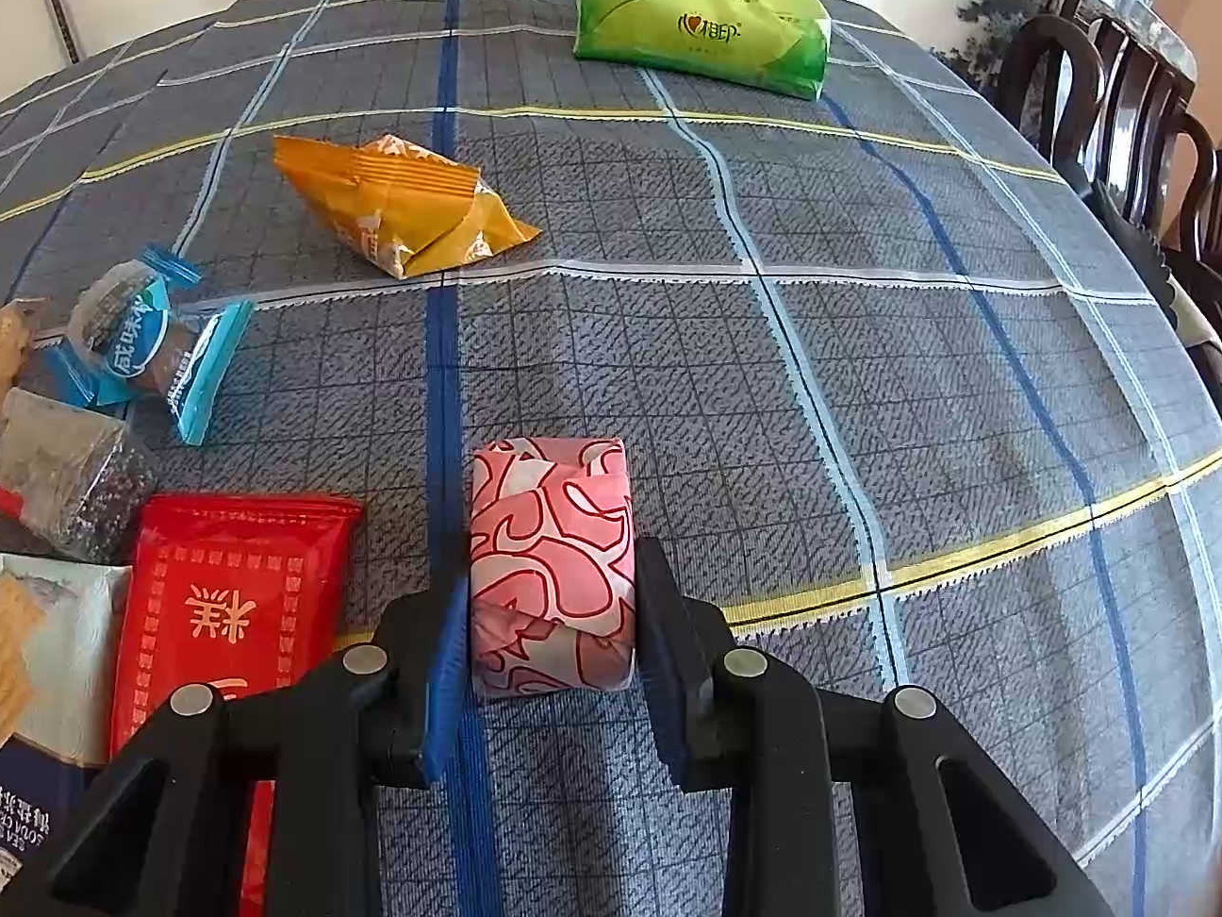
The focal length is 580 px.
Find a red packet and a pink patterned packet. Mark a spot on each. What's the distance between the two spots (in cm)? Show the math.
Red packet: at (233, 603), depth ≈ 10.7 cm
Pink patterned packet: at (553, 526), depth ≈ 10.6 cm
Difference across the image ≈ 7.2 cm
Depth difference = 10.7 - 10.6 = 0.1 cm
Distance = √(difference across the image² + depth difference²) = √(7.2² + 0.1²) = 7.2 cm
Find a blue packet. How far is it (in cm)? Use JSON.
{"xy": [128, 343], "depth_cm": 12.9}
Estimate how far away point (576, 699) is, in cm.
11.1
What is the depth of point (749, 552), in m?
0.130
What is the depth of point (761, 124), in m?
0.243
